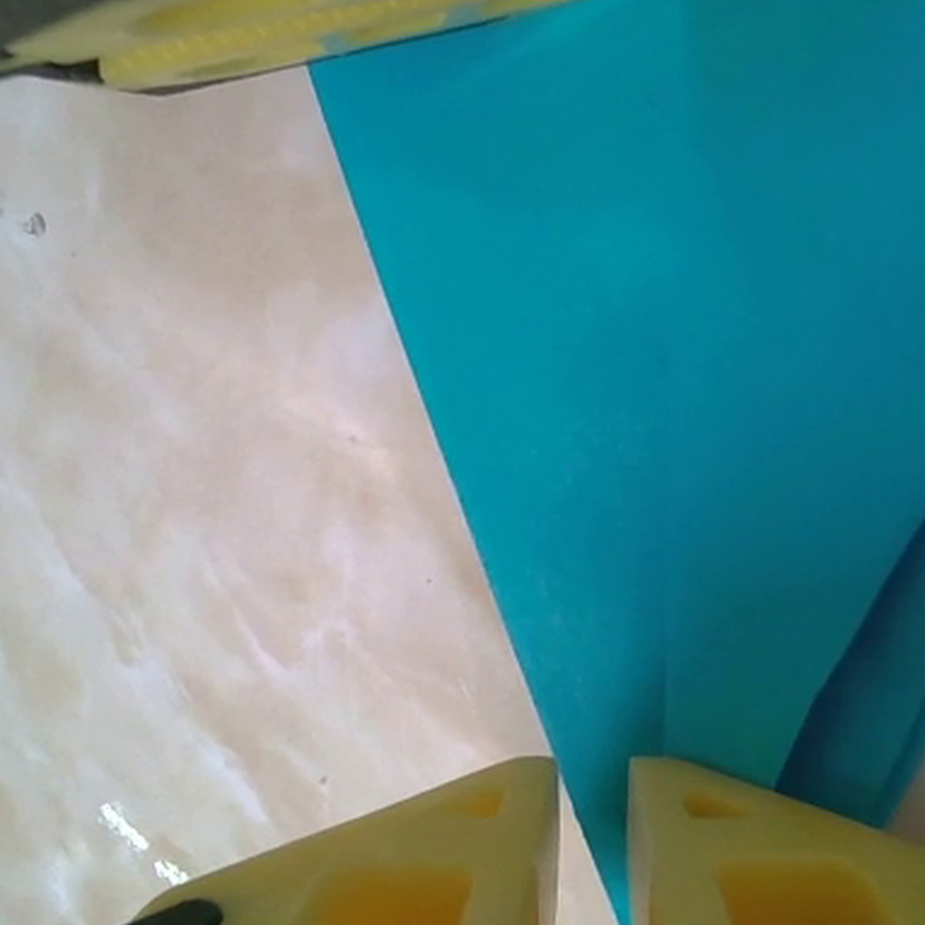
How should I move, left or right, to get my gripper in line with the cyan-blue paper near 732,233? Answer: right
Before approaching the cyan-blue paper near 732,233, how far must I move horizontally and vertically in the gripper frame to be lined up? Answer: 12 mm right, then 53 mm up
